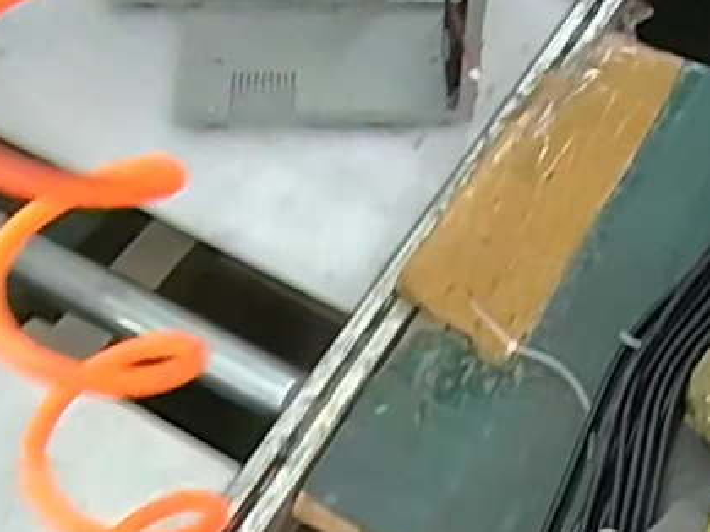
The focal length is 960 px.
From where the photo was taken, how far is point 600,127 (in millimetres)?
913

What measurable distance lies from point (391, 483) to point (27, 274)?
33.0 centimetres

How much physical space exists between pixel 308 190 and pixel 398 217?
8.8 cm

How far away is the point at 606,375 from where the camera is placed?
764 millimetres

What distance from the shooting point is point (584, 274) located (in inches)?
32.57

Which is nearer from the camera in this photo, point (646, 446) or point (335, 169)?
point (646, 446)

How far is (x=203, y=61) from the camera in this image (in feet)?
3.116

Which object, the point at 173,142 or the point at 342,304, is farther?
the point at 173,142

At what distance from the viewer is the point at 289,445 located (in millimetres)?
747

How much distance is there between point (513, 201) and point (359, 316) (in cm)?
18.5

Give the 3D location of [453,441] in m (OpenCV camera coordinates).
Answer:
(0.078, 0.137, 0.752)

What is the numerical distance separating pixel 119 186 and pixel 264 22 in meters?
0.712

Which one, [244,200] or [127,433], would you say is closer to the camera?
[127,433]

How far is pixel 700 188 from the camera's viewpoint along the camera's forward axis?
0.864 m

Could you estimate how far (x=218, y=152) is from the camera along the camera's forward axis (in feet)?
2.963

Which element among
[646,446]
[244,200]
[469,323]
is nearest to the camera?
[646,446]

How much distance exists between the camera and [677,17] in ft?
7.318

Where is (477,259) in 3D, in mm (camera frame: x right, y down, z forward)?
(108, -6, 833)

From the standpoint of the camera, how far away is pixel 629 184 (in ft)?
2.874

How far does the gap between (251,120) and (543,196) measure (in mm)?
284

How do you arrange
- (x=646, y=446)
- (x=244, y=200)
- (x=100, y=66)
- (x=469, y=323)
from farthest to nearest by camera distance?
(x=100, y=66) → (x=244, y=200) → (x=469, y=323) → (x=646, y=446)

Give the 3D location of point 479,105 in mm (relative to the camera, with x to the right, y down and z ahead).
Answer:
(121, -156, 921)

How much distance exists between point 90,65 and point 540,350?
1.724 ft
